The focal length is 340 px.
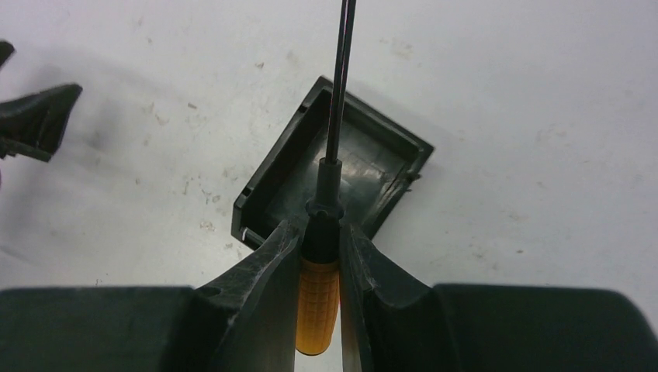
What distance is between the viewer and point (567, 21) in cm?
34.6

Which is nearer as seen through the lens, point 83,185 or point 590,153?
point 590,153

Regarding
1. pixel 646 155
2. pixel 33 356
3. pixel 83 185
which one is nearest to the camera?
pixel 33 356

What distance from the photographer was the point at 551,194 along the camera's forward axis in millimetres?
345

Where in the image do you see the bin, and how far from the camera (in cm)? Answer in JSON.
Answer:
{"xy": [268, 174], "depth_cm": 30.7}

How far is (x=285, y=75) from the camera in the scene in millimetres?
377

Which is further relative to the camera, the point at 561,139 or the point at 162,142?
the point at 162,142

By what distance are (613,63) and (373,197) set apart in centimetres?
28.1

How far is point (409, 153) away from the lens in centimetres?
31.4

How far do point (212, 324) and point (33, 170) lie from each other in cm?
51.2

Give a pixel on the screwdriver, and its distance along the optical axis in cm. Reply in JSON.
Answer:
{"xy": [318, 298], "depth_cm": 13.3}

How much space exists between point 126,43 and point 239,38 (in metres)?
0.142

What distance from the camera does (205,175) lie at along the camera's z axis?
386 millimetres

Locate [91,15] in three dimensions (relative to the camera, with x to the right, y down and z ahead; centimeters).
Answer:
(-28.7, -20.8, 40.6)

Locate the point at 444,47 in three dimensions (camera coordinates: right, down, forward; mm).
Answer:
(127, -148, 359)

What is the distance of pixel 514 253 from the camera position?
0.348 m

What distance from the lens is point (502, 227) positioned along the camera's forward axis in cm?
35.0

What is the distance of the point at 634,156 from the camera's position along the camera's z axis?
1.105ft

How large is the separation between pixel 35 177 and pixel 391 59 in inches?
17.76
